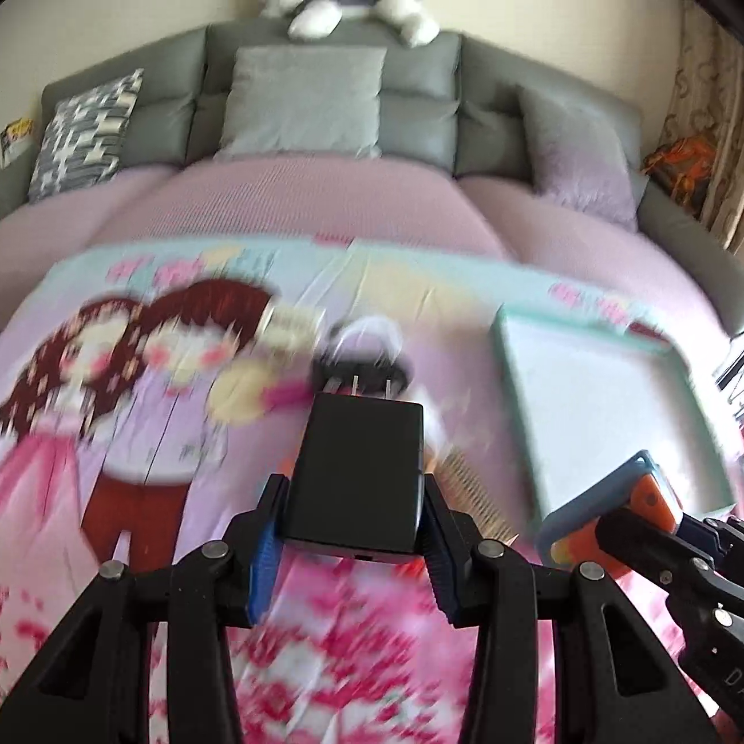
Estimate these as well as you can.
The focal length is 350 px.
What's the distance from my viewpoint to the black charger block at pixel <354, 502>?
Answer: It's about 96 mm away.
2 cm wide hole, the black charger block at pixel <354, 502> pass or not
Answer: no
